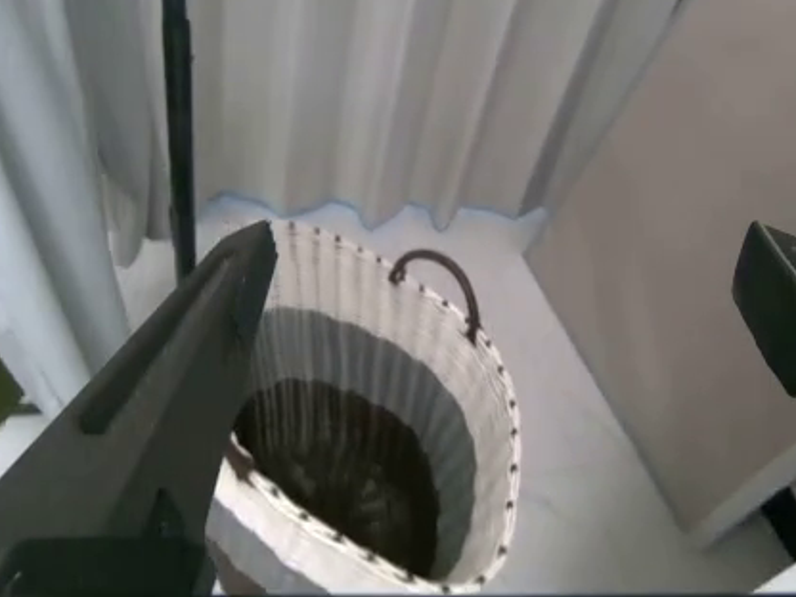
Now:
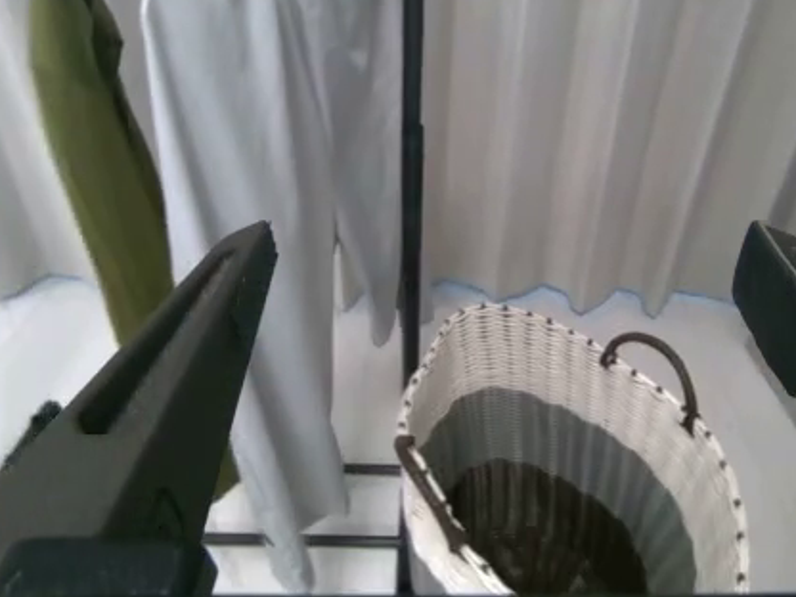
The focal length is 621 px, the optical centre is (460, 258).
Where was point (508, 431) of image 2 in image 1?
[298, 350]
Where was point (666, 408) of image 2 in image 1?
[452, 321]
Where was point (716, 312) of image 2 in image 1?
[498, 224]
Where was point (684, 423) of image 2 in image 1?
[467, 334]
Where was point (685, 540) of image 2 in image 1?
[468, 439]
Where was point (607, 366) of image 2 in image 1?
[396, 283]
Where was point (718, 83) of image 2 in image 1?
[506, 2]
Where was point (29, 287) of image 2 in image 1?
out of view
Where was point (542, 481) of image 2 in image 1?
[334, 396]
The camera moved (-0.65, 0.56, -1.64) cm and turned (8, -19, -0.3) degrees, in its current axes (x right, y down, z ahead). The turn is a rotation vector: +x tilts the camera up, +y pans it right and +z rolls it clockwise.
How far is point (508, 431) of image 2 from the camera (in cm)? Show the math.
In image 1: (298, 350)
Lens distortion: small
Without the rotation = (298, 350) rotated by (-8, 19, 0.3) degrees = (505, 437)
Disparity in y = 437 - 431 = 6 px, too small to triangulate
Estimated depth ≈ 101.6 cm
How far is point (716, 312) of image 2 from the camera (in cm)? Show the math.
In image 1: (498, 224)
Lens distortion: small
Without the rotation = (498, 224) rotated by (-8, 19, 0.3) degrees = (718, 313)
Disparity in x = 718 - 716 = 2 px, too small to triangulate
Estimated depth ≈ 163.7 cm
